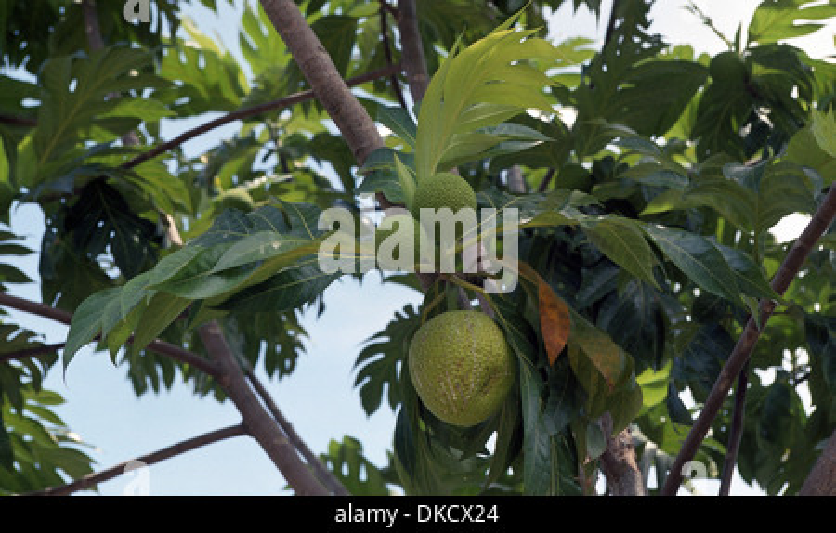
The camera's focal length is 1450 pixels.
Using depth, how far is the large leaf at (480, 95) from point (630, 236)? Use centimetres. 30 centimetres
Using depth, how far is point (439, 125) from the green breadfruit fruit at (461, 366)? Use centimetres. 34 centimetres
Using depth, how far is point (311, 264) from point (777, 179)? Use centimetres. 82 centimetres
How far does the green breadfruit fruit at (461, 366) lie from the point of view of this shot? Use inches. 76 inches
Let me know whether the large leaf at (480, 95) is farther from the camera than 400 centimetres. no
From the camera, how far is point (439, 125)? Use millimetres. 2018 millimetres
